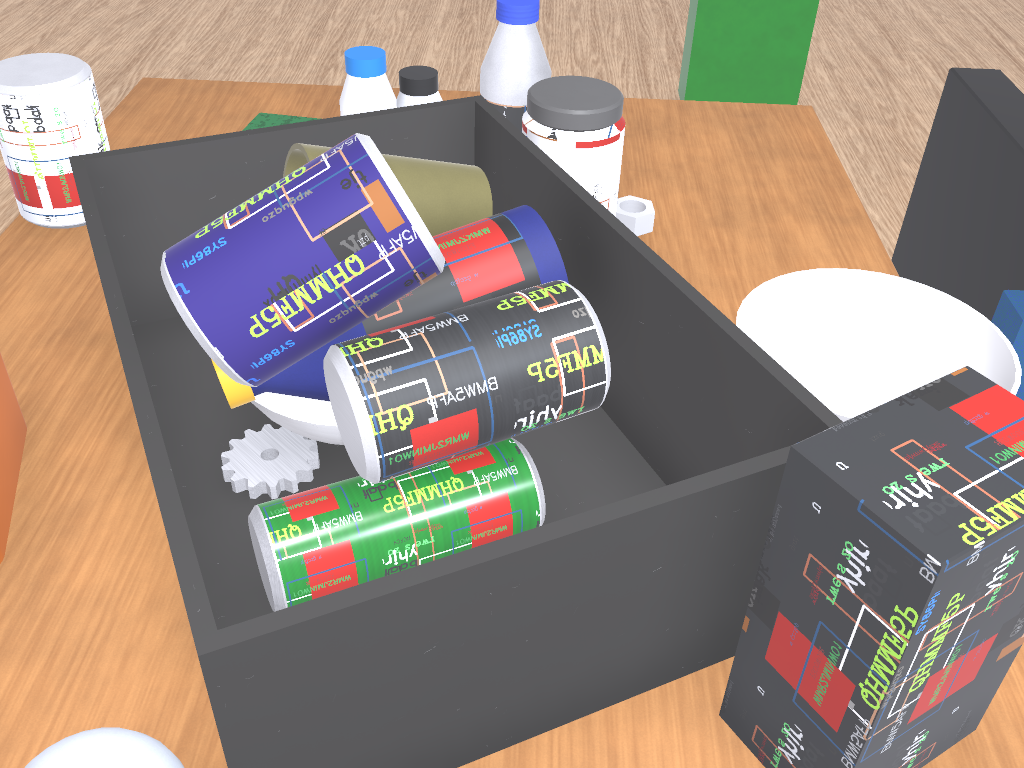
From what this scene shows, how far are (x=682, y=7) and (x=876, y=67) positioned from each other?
790mm

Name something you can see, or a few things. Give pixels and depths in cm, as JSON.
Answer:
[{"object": "can", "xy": [466, 378], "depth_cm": 43.4}]

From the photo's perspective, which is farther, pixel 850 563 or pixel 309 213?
pixel 309 213

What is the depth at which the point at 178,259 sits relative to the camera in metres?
0.431

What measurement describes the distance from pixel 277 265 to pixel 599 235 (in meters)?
0.192

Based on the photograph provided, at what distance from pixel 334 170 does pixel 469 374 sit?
0.347 ft

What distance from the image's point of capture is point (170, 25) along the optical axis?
3.326 metres

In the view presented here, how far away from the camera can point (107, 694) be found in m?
0.431

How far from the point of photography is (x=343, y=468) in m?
0.544

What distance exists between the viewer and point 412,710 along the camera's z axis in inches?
14.59

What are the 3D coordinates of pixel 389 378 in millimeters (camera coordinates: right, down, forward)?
(-53, -2, 426)

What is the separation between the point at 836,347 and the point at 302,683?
1.426 feet

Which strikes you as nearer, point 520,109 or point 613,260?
point 613,260

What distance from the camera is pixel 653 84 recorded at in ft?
9.937

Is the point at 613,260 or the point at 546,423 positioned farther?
the point at 613,260

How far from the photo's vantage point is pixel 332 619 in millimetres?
322

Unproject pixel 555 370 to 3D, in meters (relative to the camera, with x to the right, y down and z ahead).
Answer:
(0.020, -0.006, 0.449)

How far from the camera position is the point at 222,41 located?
10.561ft
